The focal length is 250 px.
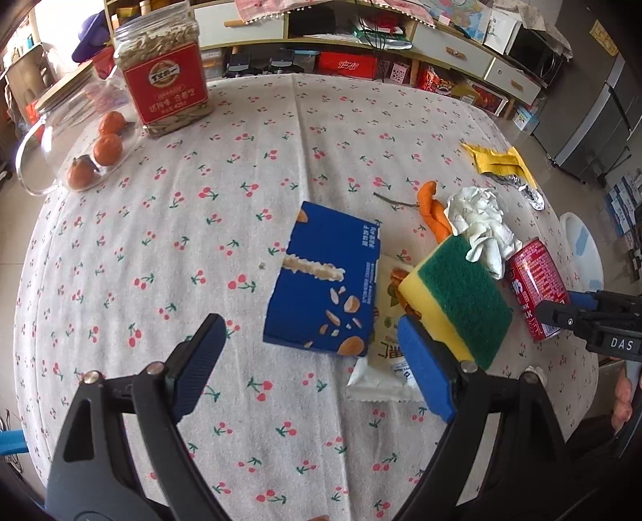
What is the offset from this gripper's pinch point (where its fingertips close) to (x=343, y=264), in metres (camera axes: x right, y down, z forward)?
(0.020, -0.028, 0.016)

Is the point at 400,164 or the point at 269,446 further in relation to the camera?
the point at 400,164

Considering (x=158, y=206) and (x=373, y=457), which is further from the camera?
(x=158, y=206)

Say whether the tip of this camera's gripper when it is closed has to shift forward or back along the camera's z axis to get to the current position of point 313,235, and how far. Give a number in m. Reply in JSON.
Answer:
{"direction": "forward", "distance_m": 0.021}

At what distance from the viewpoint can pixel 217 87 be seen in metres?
0.273

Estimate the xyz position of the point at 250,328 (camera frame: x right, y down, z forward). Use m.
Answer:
(-0.038, 0.048, 0.149)

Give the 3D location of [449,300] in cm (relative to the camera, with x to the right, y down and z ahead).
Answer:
(8.2, 2.9, 12.8)

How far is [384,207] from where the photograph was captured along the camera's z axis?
8.08 inches

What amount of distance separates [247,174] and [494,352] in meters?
0.237

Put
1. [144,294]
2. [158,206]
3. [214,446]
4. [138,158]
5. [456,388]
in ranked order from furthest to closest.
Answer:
[138,158] → [158,206] → [144,294] → [214,446] → [456,388]

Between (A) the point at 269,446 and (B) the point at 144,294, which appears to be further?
(B) the point at 144,294

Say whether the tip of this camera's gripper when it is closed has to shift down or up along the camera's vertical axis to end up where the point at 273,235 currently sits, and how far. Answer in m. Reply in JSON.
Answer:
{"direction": "up", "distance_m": 0.047}

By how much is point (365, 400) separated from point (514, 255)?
0.171 m

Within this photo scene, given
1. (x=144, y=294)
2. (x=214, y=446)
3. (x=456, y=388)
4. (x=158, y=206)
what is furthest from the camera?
(x=158, y=206)

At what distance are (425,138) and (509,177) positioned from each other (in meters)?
0.131

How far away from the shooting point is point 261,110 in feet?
0.812

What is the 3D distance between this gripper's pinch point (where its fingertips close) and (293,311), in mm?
10

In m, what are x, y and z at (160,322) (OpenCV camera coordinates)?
(-0.104, 0.048, 0.143)

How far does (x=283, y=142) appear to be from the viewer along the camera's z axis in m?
0.222

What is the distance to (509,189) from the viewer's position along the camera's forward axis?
0.241 meters

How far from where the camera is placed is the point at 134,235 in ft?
0.558

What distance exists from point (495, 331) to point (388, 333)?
0.078 meters

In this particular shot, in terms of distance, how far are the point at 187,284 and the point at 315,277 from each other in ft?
0.300

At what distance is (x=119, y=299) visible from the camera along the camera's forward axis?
146 mm

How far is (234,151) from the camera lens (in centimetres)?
21.5

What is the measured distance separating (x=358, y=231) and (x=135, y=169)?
231mm

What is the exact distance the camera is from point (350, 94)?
0.933 ft
